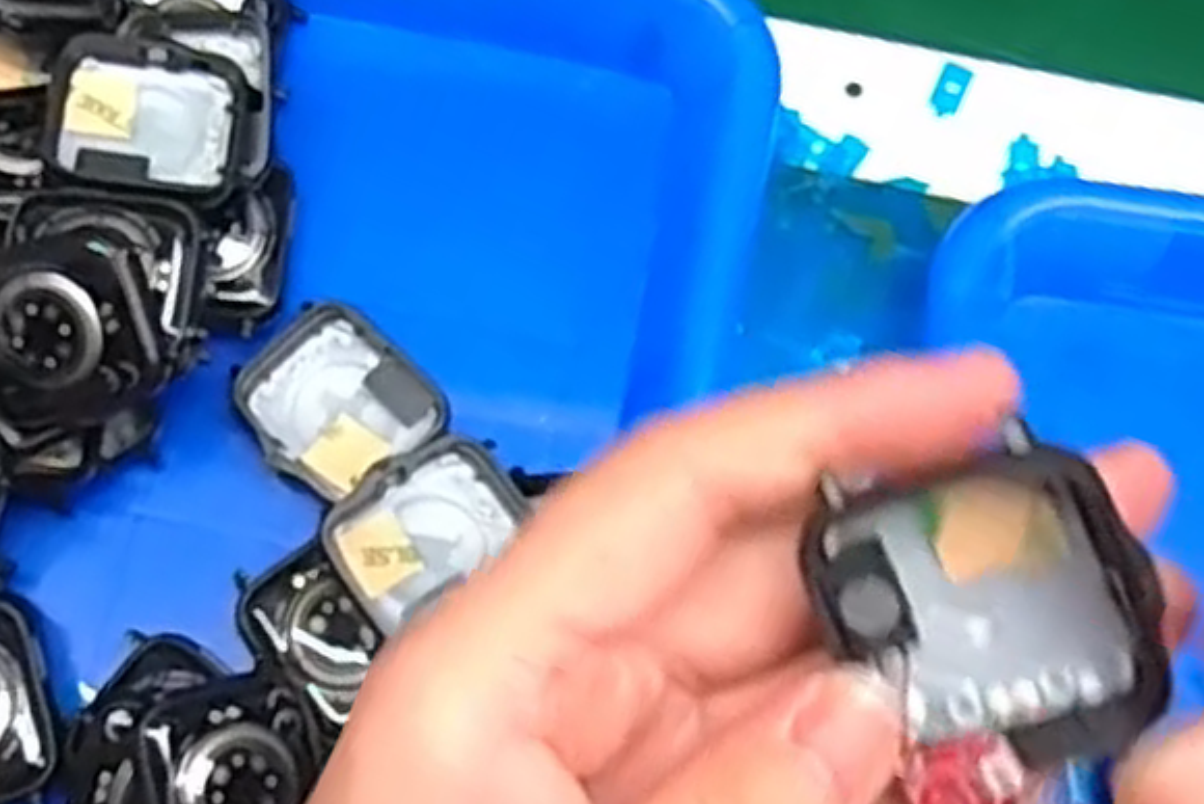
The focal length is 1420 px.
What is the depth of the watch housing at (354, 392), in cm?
32.8
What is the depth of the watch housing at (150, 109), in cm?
32.0
